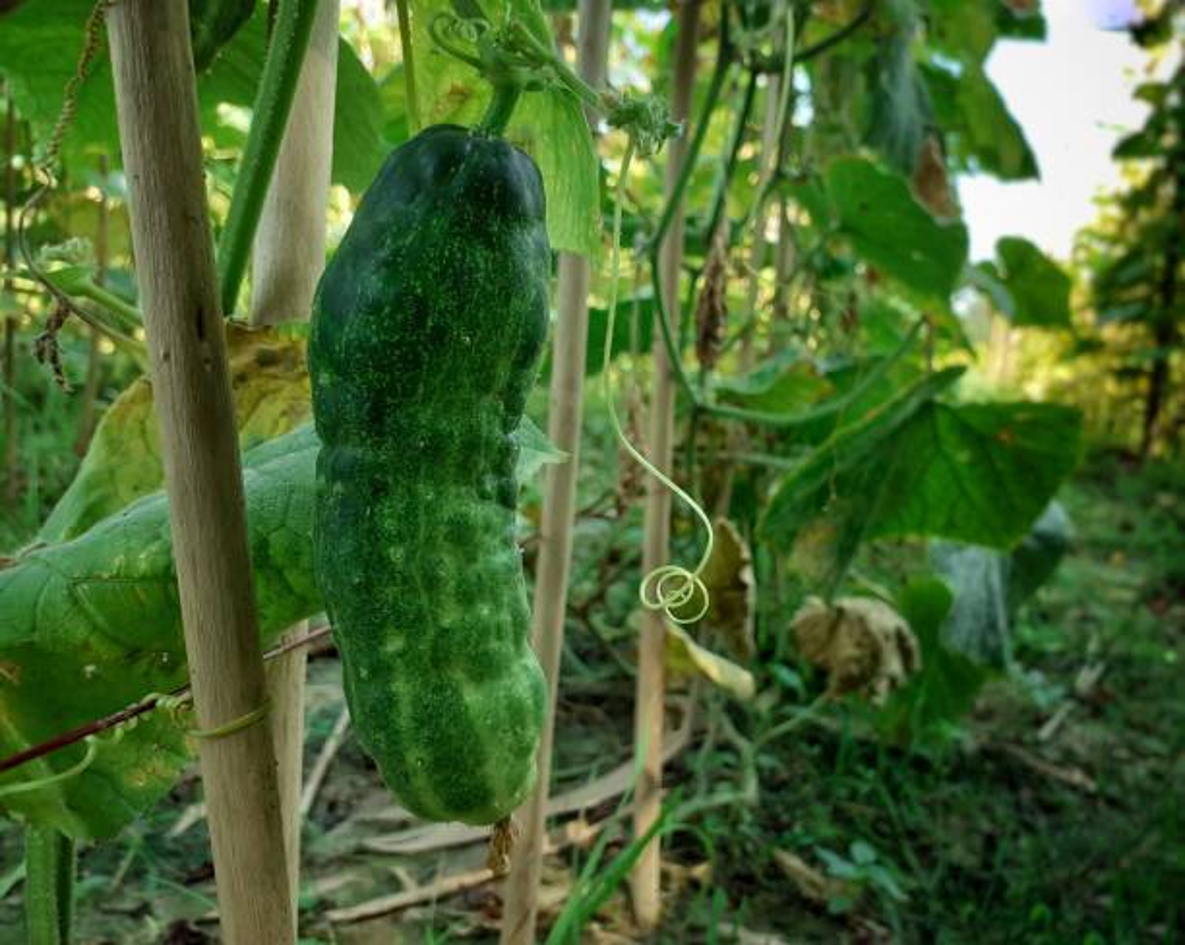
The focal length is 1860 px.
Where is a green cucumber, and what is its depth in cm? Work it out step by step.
Position in the image: (432, 469)
Endpoints: (432, 818), (438, 126)
Size in pixels = √((438 - 432)² + (818 - 126)²) = 692 px
True size ≈ 15.9 cm
Distance = focal length · true size / size in pixels = 1860 · 15.9 / 692 = 42.7 cm
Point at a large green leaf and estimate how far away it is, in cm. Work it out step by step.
Position in the image: (924, 477)
Endpoints: (761, 523), (1079, 438)
Size in pixels = √((1079 - 761)² + (523 - 438)²) = 329 px
True size ≈ 13.2 cm
Distance = focal length · true size / size in pixels = 1860 · 13.2 / 329 = 74.6 cm
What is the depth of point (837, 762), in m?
0.854
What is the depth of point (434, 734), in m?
0.429
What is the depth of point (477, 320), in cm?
43.0
